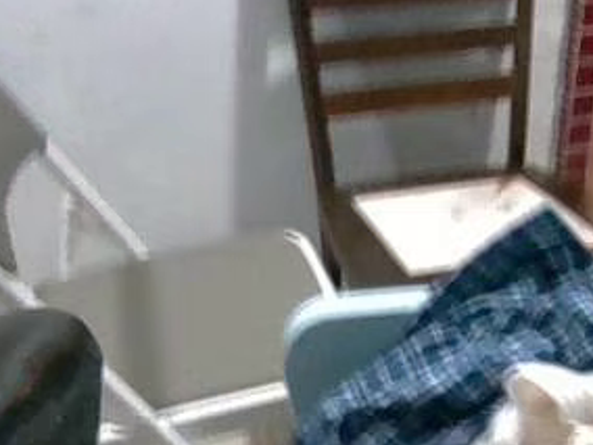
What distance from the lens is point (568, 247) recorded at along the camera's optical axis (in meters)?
0.507

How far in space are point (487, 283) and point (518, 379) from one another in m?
0.154

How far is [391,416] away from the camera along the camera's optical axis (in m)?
0.440

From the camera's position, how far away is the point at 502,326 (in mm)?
466

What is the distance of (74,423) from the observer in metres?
0.087

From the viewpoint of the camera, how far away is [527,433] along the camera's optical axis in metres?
0.365

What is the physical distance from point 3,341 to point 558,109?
4.902 feet

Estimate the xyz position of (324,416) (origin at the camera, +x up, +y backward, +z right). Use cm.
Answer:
(-10.7, -46.1, 1.5)

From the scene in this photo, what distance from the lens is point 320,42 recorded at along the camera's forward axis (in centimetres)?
129.4

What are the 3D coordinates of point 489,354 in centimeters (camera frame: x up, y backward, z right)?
(-6.8, -43.5, 10.0)

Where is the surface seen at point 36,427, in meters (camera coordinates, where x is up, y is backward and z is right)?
(-0.018, -0.076, -0.024)

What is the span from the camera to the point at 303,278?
3.503 ft

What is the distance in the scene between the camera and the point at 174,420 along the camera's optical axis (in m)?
0.841

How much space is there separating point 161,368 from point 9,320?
840 millimetres

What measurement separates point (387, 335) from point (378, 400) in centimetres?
9.8

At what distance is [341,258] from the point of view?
1102 mm
